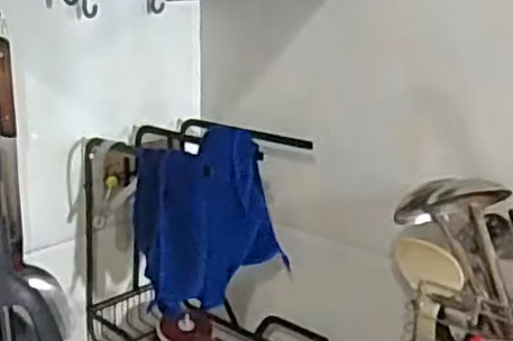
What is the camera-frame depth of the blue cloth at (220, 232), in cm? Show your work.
Edges: (172, 148), (213, 309)
Actual size across the line of sight ≈ 17.2 cm
Size in pixels = √((213 - 172)² + (309 - 148)²) = 166 px
Focal length ≈ 730 px
Distance = focal length · actual size / size in pixels = 730 · 17.2 / 166 = 75.6 cm
